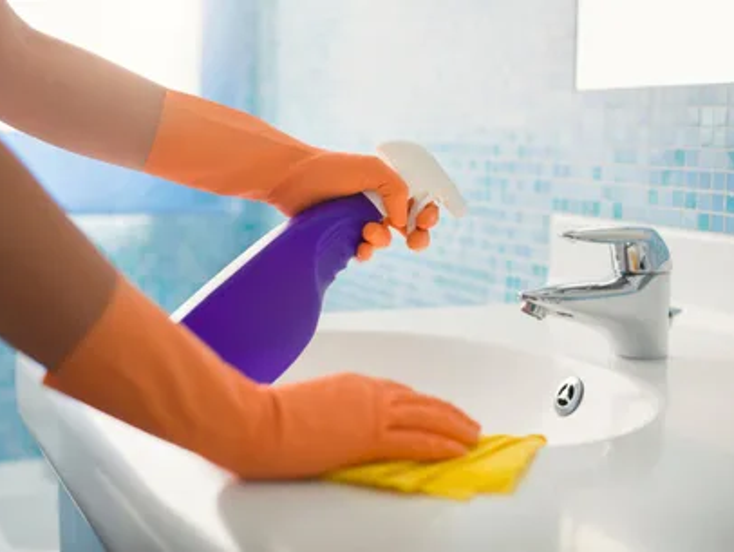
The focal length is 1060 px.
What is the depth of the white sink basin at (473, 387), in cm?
99.8
